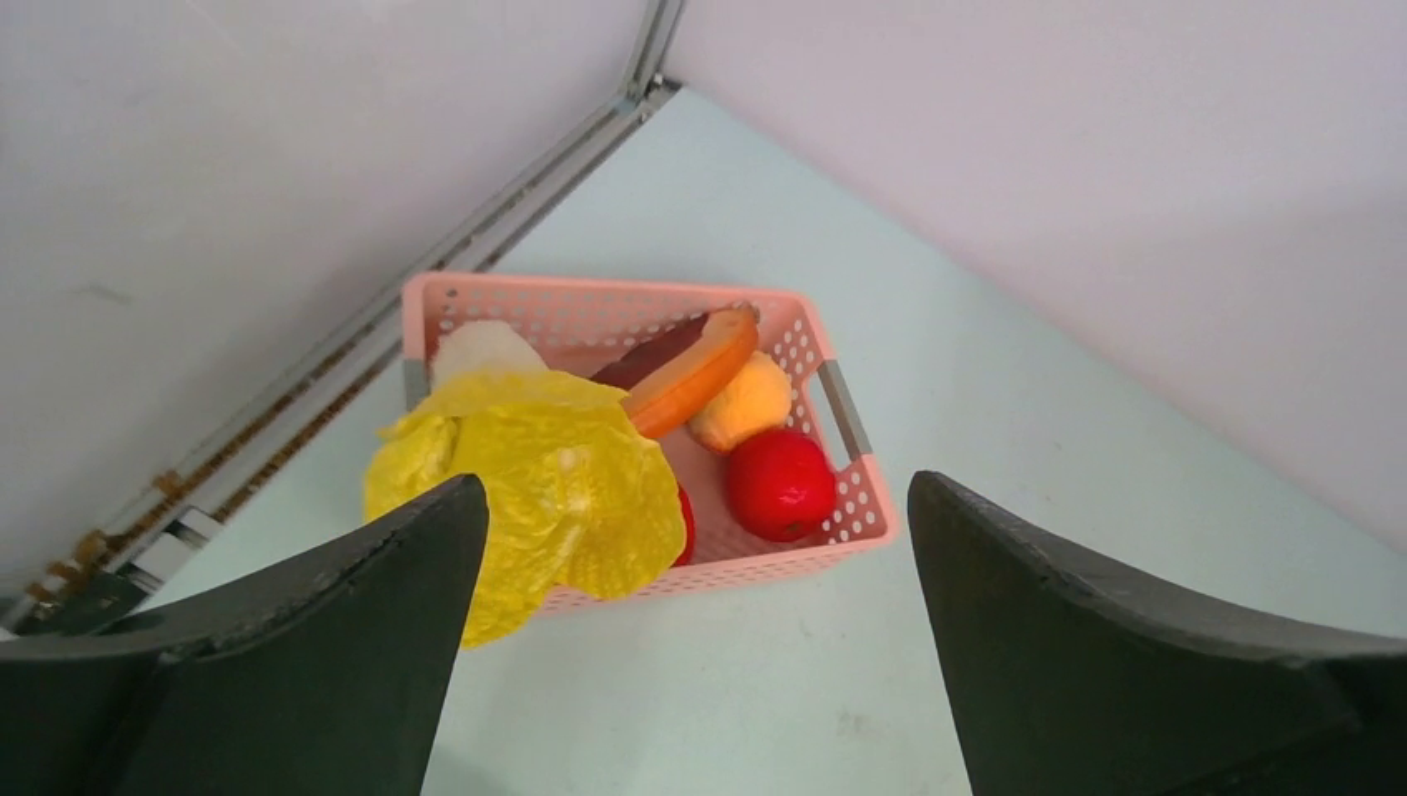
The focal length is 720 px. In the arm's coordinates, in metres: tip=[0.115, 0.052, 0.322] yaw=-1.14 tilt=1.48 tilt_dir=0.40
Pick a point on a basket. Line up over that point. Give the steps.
Basket: pixel (863, 481)
Where the gripper would land: (506, 732)
Gap right in the image ≈ 0.206 m
Gap up in the image ≈ 0.157 m
Image right, in the arm's axes = (cos(yaw), sin(yaw)) = (cos(-1.14), sin(-1.14)) = (0.418, -0.909)
Image up, in the arm's axes = (-sin(yaw), cos(yaw)) = (0.909, 0.418)
Move = gap right * image right + gap up * image up = 0.206 * (0.418, -0.909) + 0.157 * (0.909, 0.418) = (0.229, -0.122) m
Goal = tip + move = (0.115, 0.052) + (0.229, -0.122) = (0.344, -0.070) m
Distance to move = sqrt(0.229^2 + (-0.122)^2) = 0.259 m
Lined up to begin with (within 0.02 m)? 0.259 >= 0.02, so no
